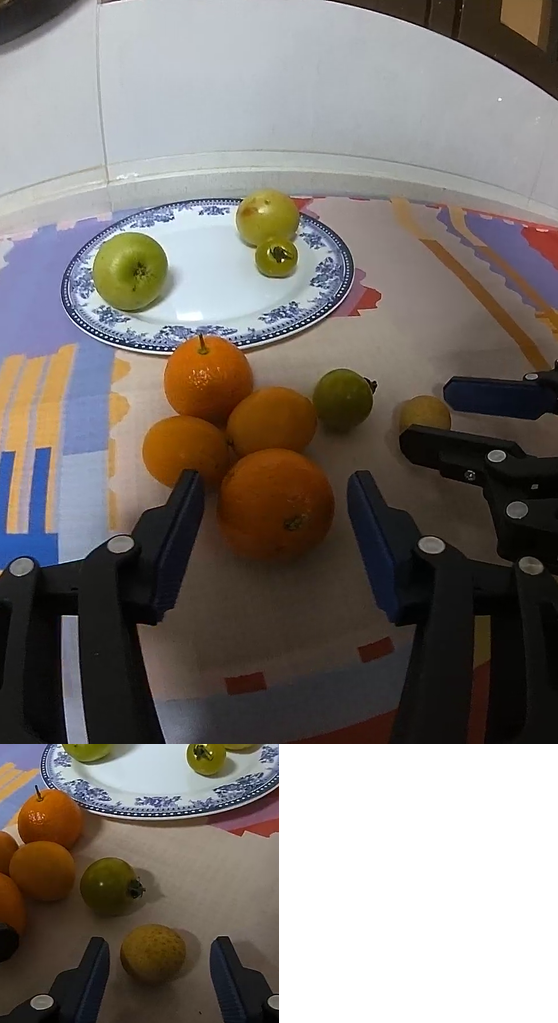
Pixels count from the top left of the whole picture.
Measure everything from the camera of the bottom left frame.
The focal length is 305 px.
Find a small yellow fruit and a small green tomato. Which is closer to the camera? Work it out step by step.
Small yellow fruit: at (153, 953), depth ≈ 11.8 cm
Small green tomato: at (206, 755), depth ≈ 20.3 cm
Comparison: 11.8 < 20.3
Answer: small yellow fruit
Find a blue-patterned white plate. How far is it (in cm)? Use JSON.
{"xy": [155, 780], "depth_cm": 22.1}
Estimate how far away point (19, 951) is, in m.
0.142
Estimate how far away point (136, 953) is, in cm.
12.0
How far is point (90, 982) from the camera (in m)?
0.089
